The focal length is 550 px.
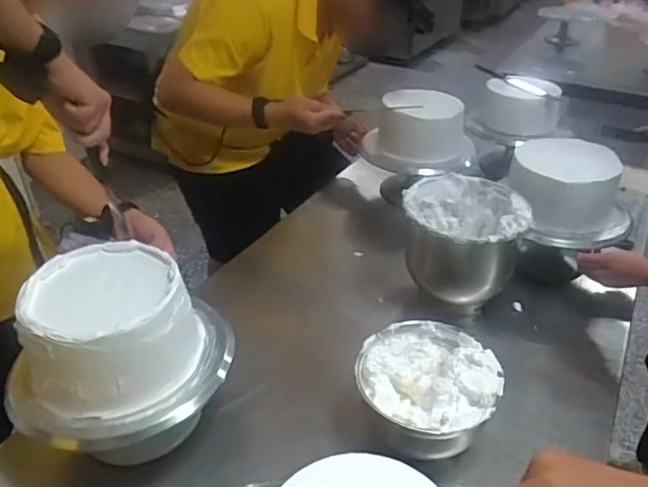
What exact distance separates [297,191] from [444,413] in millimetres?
976

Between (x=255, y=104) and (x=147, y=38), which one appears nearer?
(x=255, y=104)

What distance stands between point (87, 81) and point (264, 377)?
725 mm

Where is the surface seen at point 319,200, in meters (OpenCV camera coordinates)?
(-0.010, -0.108, 1.379)

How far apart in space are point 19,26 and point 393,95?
2.587ft

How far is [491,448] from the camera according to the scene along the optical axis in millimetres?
798

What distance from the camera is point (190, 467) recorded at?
2.620 feet

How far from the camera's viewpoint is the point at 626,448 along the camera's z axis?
1.576 metres

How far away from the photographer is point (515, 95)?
1380 mm

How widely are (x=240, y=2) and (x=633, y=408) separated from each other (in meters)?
1.648

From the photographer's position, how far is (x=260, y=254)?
1.269 metres

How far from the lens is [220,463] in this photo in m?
0.799

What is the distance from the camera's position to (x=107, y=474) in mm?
781

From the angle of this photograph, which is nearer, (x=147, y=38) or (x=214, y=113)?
(x=214, y=113)

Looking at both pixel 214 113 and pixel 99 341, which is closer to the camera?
pixel 99 341

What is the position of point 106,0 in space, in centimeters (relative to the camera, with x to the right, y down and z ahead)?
(-40.5, -45.3, 105.8)

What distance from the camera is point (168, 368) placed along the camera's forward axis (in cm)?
73.9

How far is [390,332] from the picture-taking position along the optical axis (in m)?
0.846

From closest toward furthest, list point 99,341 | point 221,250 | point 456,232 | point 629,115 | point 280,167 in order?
point 99,341 < point 456,232 < point 280,167 < point 221,250 < point 629,115

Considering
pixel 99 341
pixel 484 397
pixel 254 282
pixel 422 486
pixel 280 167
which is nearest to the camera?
pixel 422 486

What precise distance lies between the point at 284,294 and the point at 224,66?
49.7 cm

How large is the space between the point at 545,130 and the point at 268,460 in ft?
3.413

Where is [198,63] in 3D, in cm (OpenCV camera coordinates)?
(-24.7, -35.4, 110.5)
